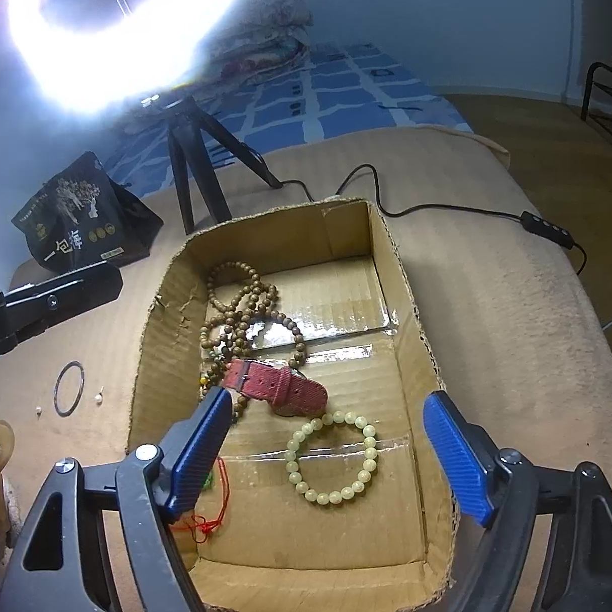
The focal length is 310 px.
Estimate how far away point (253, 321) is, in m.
0.24
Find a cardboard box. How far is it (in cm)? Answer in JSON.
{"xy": [376, 551], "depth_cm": 14.1}
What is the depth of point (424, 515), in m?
0.15
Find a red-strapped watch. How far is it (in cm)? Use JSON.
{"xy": [290, 393], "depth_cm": 16.4}
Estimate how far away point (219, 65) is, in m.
0.71
